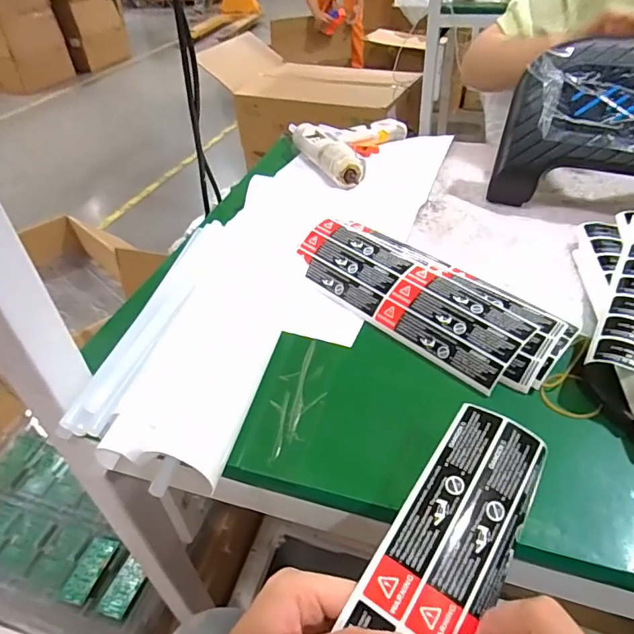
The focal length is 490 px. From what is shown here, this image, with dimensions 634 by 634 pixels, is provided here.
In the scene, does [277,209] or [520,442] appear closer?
[520,442]

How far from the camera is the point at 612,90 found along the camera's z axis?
507 millimetres

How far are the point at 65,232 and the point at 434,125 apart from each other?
1699 millimetres

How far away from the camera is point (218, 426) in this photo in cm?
34.9

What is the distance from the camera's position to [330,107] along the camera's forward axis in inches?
73.83

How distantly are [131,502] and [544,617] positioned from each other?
0.409 meters

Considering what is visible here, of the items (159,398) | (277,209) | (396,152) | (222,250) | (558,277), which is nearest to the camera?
(159,398)

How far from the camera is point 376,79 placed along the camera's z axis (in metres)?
2.051

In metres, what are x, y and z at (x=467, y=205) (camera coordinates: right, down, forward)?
(0.172, -0.128, 0.565)

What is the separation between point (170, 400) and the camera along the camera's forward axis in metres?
0.356

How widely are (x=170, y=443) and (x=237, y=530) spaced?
702mm

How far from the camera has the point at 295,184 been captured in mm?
640

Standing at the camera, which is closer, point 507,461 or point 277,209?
point 507,461

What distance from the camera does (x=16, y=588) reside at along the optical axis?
2.472 feet

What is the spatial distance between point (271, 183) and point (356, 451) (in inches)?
15.60

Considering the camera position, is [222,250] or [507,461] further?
[222,250]

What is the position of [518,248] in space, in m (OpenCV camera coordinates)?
(0.206, -0.070, 0.503)

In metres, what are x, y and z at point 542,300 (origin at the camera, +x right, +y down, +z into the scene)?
(0.206, -0.015, 0.449)

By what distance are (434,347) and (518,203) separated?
0.255 metres

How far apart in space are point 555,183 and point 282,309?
1.287ft

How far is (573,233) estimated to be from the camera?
20.19 inches

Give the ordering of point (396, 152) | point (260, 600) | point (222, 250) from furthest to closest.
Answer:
point (396, 152), point (222, 250), point (260, 600)

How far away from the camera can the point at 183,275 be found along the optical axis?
1.635 feet
